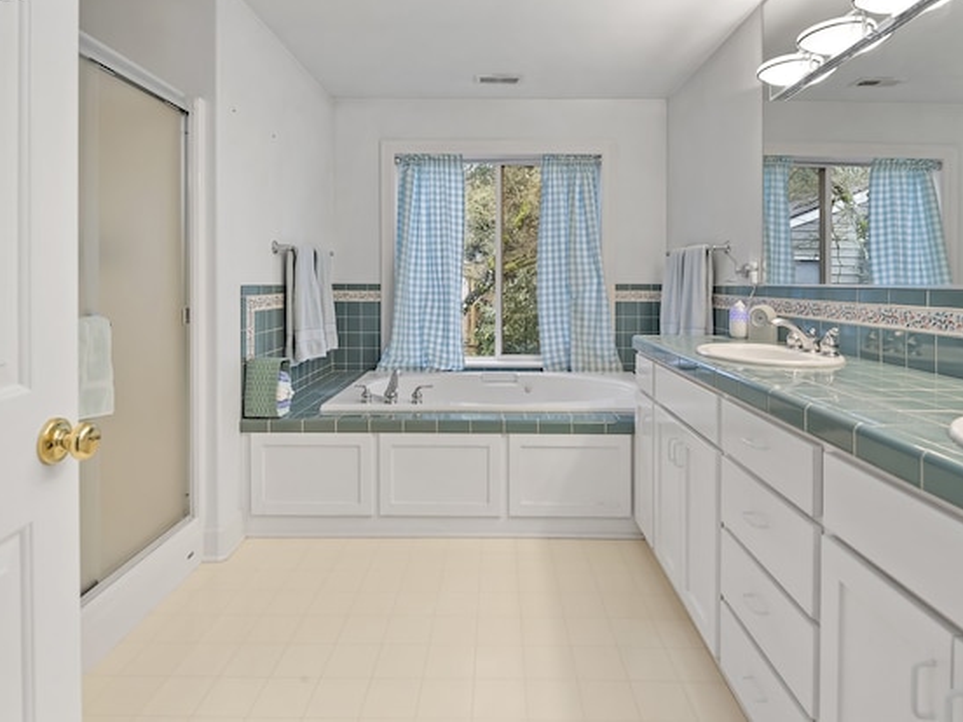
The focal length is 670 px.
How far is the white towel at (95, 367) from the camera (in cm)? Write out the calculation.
Edges: (97, 314), (97, 418)
Physical span ~ 28.3 cm
Span in pixels = 418 - 314 = 104 px
Distance from the camera = focal length * physical span / span in pixels = 670 * 28.3 / 104 = 182.3 cm
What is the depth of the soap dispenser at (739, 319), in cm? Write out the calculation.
Edges: (739, 299), (739, 339)
Physical span ~ 16.8 cm
Span in pixels = 339 - 299 = 40 px
Distance from the camera = focal length * physical span / span in pixels = 670 * 16.8 / 40 = 281.4 cm
